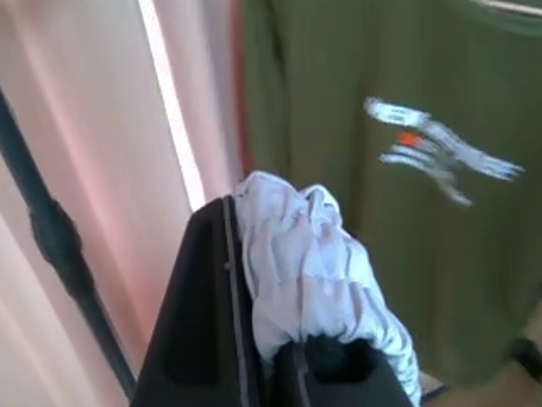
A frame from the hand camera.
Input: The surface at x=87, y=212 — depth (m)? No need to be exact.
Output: It's about 0.58 m away.
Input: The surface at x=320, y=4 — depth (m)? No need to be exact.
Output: It's about 0.42 m away.
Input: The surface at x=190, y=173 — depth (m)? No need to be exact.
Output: It's about 0.60 m away.
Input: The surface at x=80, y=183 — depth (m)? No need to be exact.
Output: It's about 0.55 m away.
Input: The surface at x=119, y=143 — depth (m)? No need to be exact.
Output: It's about 0.53 m away.
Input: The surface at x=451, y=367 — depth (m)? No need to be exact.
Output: It's about 0.63 m away.
